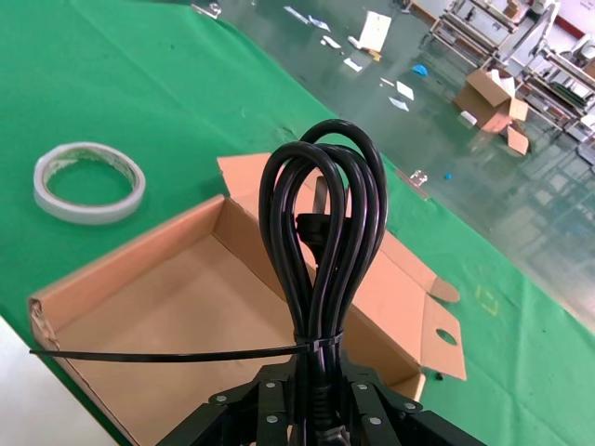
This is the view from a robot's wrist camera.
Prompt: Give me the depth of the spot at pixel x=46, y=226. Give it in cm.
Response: 29.9

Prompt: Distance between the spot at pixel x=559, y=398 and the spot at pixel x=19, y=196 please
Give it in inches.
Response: 25.1

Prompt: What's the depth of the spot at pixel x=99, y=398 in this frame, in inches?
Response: 9.4

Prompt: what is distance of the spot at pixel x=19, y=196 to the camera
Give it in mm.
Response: 304

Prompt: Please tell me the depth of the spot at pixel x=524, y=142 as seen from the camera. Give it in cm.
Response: 392.8

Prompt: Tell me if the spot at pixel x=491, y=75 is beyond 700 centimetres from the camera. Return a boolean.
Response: False

